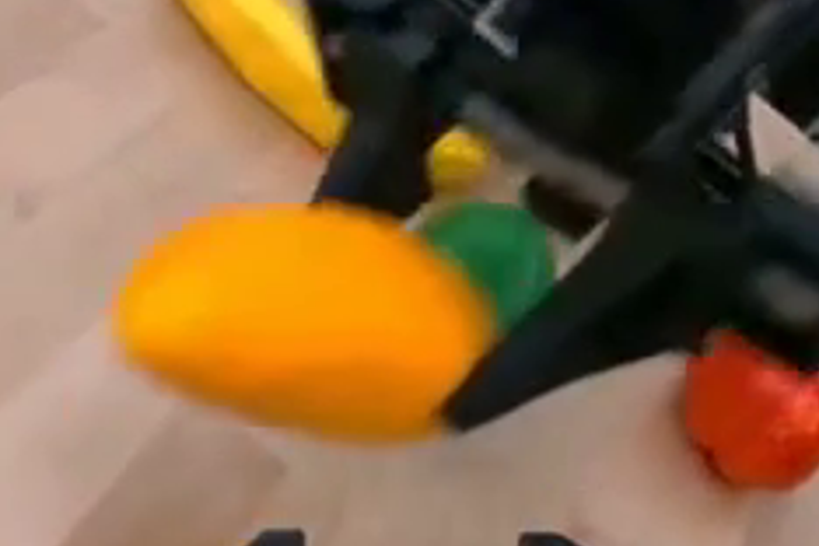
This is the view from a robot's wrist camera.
> Sweeping your gaze up the frame from its lower edge, which would you notice first, the yellow mango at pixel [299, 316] or the curved yellow banana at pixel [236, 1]?
A. the yellow mango
B. the curved yellow banana
A.
> If the arm reached for the image centre instead of the curved yellow banana, which way would it need to shift to reach the curved yellow banana, right or left?
A. left
B. right
A.
> If this photo were printed as a transparency, would the curved yellow banana appear on the left or right when viewed face-up?
A. left
B. right
A.
> Rebuilding this photo as paper cutout layers, should the yellow mango be placed in front of the curved yellow banana?
A. no
B. yes
B.
> Suppose a depth sensor's output is colored so far things are bright and near things are dark. Which of the yellow mango or the curved yellow banana shows up brighter?
A. the curved yellow banana
B. the yellow mango
A.
